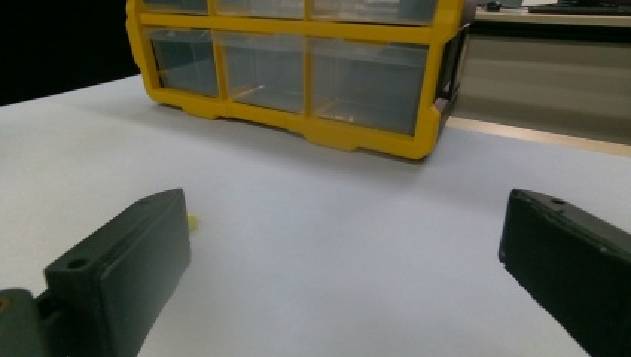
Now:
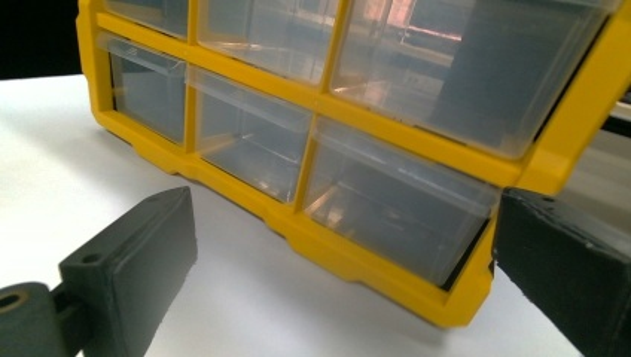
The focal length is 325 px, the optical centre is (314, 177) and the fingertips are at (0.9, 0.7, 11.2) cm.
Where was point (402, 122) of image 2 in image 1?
[360, 22]
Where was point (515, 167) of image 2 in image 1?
[428, 27]
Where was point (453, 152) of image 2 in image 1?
[393, 32]
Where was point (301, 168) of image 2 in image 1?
[303, 79]
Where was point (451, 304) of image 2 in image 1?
[417, 137]
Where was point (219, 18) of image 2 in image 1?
out of view
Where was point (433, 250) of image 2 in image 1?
[403, 115]
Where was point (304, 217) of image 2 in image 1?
[314, 118]
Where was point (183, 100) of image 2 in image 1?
[213, 58]
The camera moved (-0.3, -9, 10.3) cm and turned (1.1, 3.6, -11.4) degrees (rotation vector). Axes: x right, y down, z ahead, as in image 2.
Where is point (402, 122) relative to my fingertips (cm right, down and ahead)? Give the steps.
Match in image 1: (360, 22)
Lens distortion: small
Without the rotation = (360, 22) rotated by (-1.1, -3.6, 11.4) degrees = (368, 41)
Shift in y = 41 − 122 = -81 px
Pixels from centre = 41 − 177 = -136 px
Depth = (focal length × move down − pixels from centre × move ahead) ÷ shift = (325 × (-9) − (-136) × 10.3) ÷ (-81) = (-2925 − (-1400.8)) ÷ (-81) = -1524.2 ÷ (-81) = 18.8 cm
Right of the camera = (x − centre x) × depth ÷ focal length = (402 − 314) × 18.8 ÷ 325 = 5.1 cm
Down from the camera = (y − centre y) × depth ÷ focal length = (122 − 177) × 18.8 ÷ 325 = -3.2 cm
Offset = (right, down, depth) − fingertips = (5.1, -3.2, 18.8) − (0.9, 0.7, 11.2) = (4.2, -3.9, 7.6) cm
Between the fingers? no
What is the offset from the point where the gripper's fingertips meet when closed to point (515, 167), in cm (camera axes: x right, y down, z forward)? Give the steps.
Match in image 1: (428, 27)
Lens distortion: small
Without the rotation = (428, 27) rotated by (-1.1, -3.6, 11.4) degrees = (431, 60)
Shift in y = 60 − 167 = -107 px
Pixels from centre = 60 − 177 = -117 px
Depth = (focal length × move down − pixels from centre × move ahead) ÷ shift = (325 × (-9) − (-117) × 10.3) ÷ (-107) = (-2925 − (-1205.1)) ÷ (-107) = -1719.9 ÷ (-107) = 16.1 cm
Right of the camera = (x − centre x) × depth ÷ focal length = (515 − 314) × 16.1 ÷ 325 = 10.0 cm
Down from the camera = (y − centre y) × depth ÷ focal length = (167 − 177) × 16.1 ÷ 325 = -0.5 cm
Offset = (right, down, depth) − fingertips = (10.0, -0.5, 16.1) − (0.9, 0.7, 11.2) = (9.1, -1.2, 4.9) cm
Between the fingers? no
